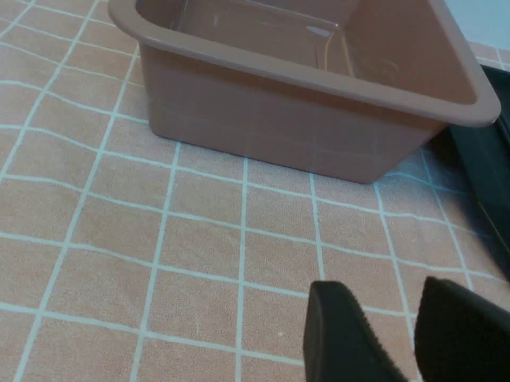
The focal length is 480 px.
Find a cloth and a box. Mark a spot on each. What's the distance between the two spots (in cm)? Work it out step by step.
Cloth: at (68, 238), depth: about 25.4 cm
Box: at (270, 127), depth: about 29.3 cm
Difference in the image plane: about 13.0 cm
Depth difference = 29.3 - 25.4 = 3.9 cm
Total distance = sqrt(difference in the image plane^2 + depth difference^2) = sqrt(13.0^2 + 3.9^2) = 13.6 cm
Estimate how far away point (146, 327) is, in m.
0.230
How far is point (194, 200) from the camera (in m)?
0.295
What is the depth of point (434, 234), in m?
0.325
